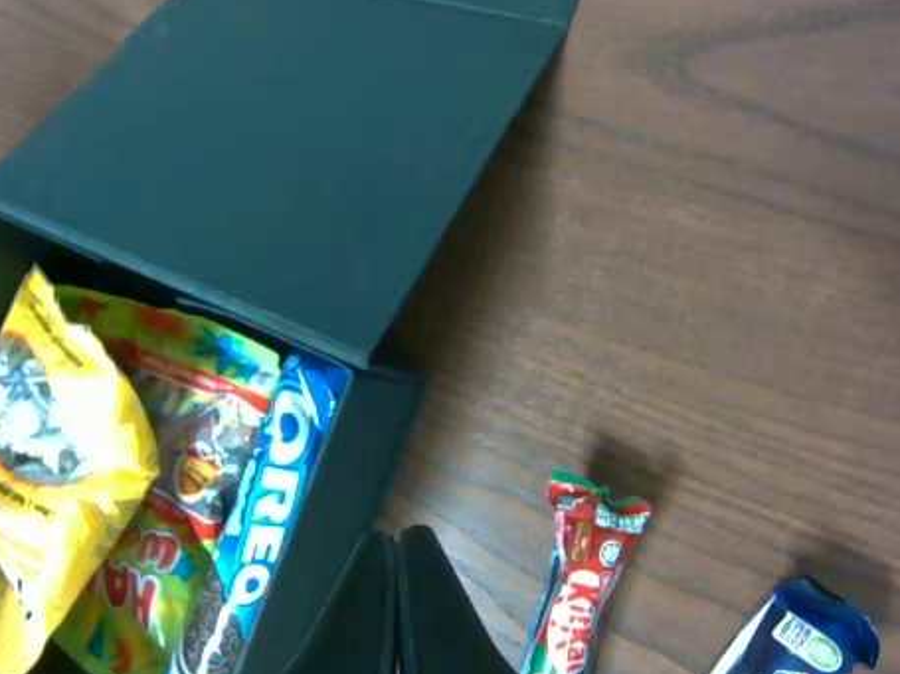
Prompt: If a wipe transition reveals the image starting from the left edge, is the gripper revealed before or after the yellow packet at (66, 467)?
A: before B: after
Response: B: after

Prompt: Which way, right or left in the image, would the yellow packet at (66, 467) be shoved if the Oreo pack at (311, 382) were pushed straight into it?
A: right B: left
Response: B: left

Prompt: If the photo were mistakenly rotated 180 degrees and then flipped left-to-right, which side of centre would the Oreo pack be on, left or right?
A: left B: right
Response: A: left

